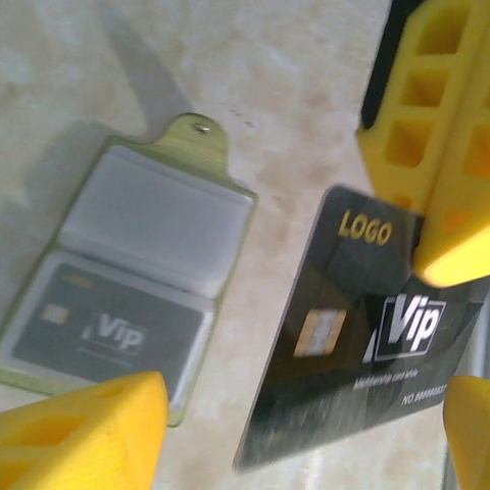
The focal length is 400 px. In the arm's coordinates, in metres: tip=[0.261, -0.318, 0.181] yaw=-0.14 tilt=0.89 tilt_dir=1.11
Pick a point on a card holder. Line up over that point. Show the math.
Card holder: pixel (121, 295)
Going straight down, the gripper lands at: (305, 394)
Offset right in the picture ≈ -0.053 m
Offset up in the picture ≈ 0.054 m
Picture right, in the arm's axes = (cos(yaw), sin(yaw)) = (cos(-0.14), sin(-0.14)) = (0.990, -0.140)
Picture up, in the arm's axes = (-sin(yaw), cos(yaw)) = (0.140, 0.990)
Move = offset right * picture right + offset up * picture up = -0.053 * (0.990, -0.140) + 0.054 * (0.140, 0.990) = (-0.045, 0.061) m
New position = tip + move = (0.261, -0.318) + (-0.045, 0.061) = (0.216, -0.257) m
Distance to move = sqrt((-0.045)^2 + 0.061^2) = 0.076 m
Lined up to begin with (within 0.02 m)? 0.076 >= 0.02, so no
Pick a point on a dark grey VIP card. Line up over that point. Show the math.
Dark grey VIP card: pixel (97, 329)
Going straight down, the gripper lands at: (305, 394)
Offset right in the picture ≈ -0.062 m
Offset up in the picture ≈ 0.035 m
Picture right, in the arm's axes = (cos(yaw), sin(yaw)) = (cos(-0.14), sin(-0.14)) = (0.990, -0.140)
Picture up, in the arm's axes = (-sin(yaw), cos(yaw)) = (0.140, 0.990)
Move = offset right * picture right + offset up * picture up = -0.062 * (0.990, -0.140) + 0.035 * (0.140, 0.990) = (-0.056, 0.043) m
New position = tip + move = (0.261, -0.318) + (-0.056, 0.043) = (0.205, -0.275) m
Distance to move = sqrt((-0.056)^2 + 0.043^2) = 0.071 m
Lined up to begin with (within 0.02 m)? 0.071 >= 0.02, so no
